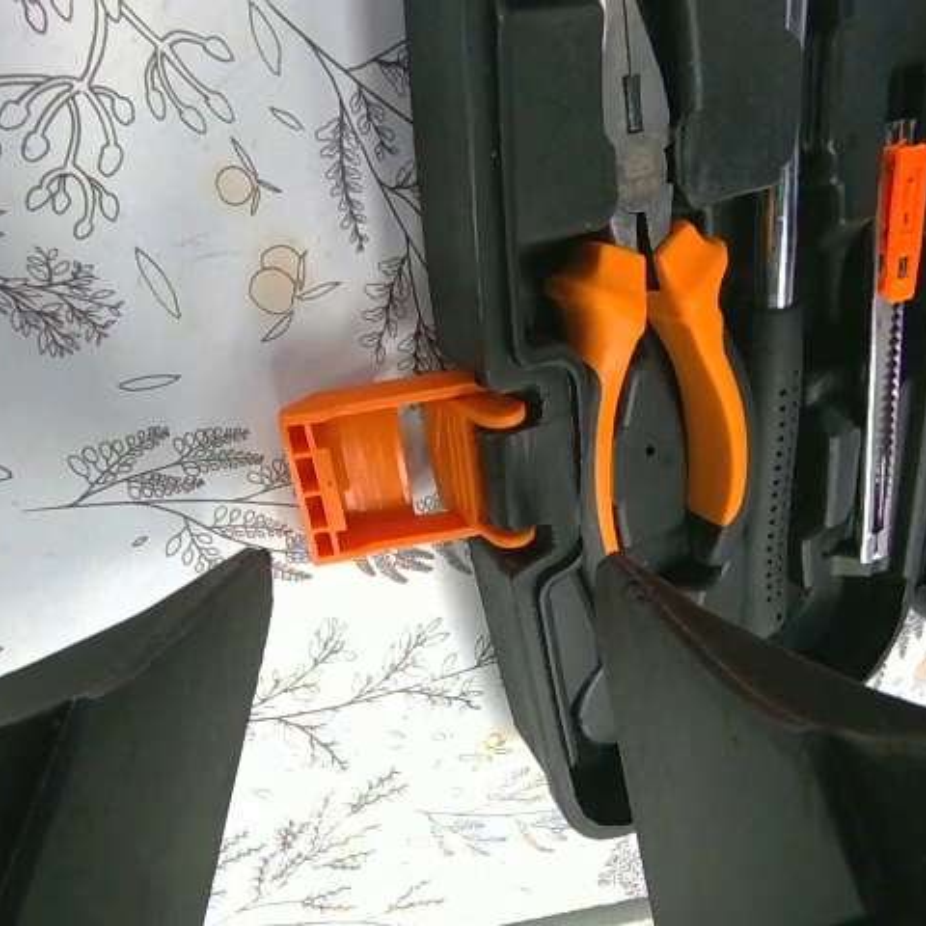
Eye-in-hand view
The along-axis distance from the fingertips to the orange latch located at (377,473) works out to 2 centimetres.
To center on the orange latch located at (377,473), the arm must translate left.
